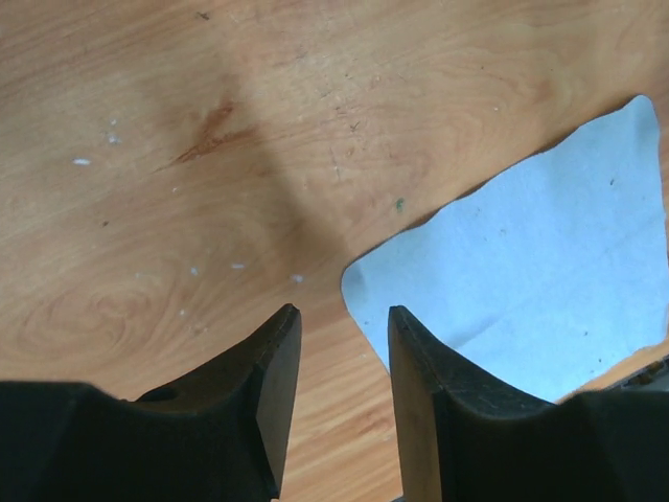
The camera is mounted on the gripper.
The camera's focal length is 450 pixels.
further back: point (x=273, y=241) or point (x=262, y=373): Point (x=273, y=241).
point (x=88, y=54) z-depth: 11.6 centimetres.
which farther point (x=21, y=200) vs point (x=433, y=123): Point (x=433, y=123).
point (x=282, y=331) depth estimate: 11.4 centimetres.
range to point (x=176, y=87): 12.5 centimetres.
